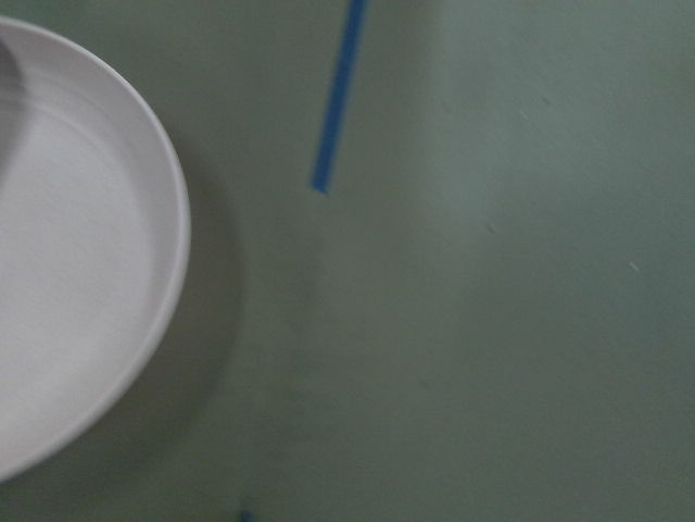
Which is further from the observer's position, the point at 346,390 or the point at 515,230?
the point at 515,230

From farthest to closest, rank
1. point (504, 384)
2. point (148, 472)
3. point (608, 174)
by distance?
point (608, 174) → point (504, 384) → point (148, 472)

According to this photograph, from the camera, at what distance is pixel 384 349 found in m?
0.26

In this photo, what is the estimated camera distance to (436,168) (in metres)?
0.28

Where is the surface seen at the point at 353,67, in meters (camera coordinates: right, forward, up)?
(0.003, 0.283, 0.110)

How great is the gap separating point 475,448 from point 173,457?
15.1 cm

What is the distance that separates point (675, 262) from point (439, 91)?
0.17 m

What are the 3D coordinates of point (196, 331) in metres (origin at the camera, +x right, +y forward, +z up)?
(-0.076, 0.253, -0.034)

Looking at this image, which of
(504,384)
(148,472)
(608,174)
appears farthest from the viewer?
(608,174)

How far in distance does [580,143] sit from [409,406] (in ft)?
0.59

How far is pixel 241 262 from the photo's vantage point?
0.855 ft

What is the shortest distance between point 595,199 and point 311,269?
16.9 cm

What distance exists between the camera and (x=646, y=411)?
0.28m

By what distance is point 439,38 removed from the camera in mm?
292

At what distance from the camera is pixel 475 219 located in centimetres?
27.9

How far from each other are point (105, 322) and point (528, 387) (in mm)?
218

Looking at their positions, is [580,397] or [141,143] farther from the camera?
[580,397]

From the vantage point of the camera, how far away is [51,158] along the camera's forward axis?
252 millimetres

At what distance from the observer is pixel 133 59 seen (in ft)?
0.88

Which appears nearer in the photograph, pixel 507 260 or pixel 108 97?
pixel 108 97

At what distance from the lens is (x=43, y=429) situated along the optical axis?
0.23 metres

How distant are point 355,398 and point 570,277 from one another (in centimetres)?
13.7

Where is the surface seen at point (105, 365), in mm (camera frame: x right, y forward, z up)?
(-113, 236, -48)
